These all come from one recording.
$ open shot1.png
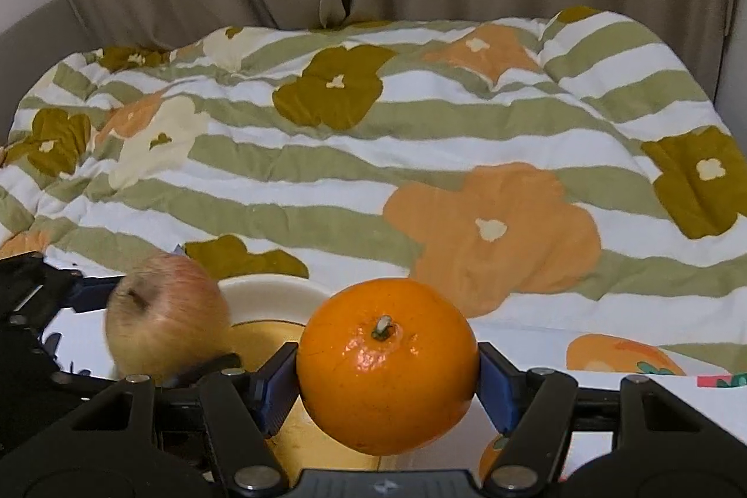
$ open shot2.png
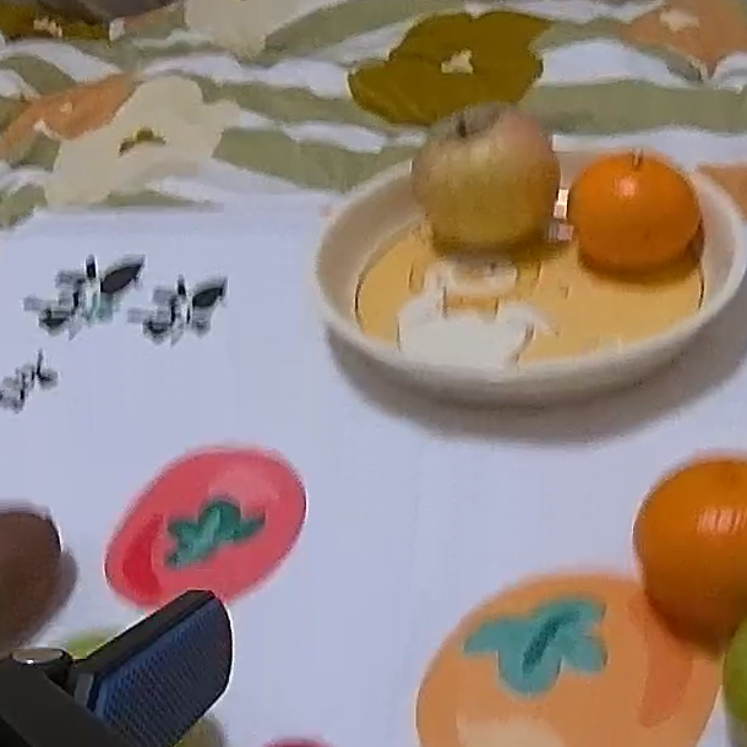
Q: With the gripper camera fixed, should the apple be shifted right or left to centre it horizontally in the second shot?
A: left
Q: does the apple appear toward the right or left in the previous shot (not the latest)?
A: left
